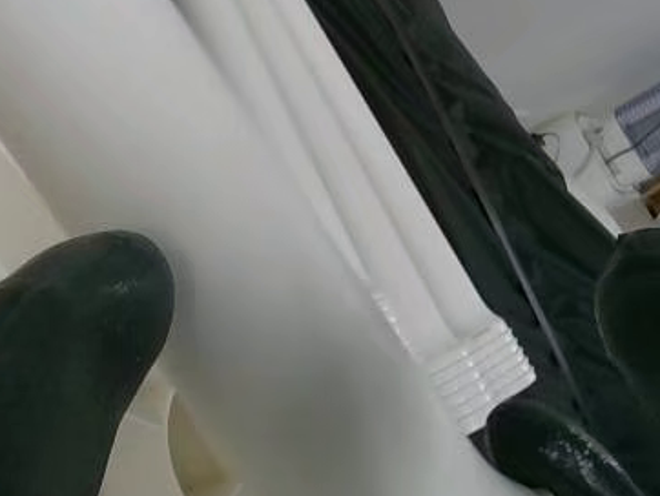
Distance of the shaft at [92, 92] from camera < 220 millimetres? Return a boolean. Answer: True
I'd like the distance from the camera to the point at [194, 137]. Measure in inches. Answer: Roughly 4.2 inches
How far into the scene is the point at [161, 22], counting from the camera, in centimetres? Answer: Roughly 11.2 centimetres
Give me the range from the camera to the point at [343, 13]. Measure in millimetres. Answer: Roughly 469 millimetres
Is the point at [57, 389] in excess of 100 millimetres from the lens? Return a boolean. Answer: False
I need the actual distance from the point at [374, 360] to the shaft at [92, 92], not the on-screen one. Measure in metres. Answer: Roughly 0.055 metres
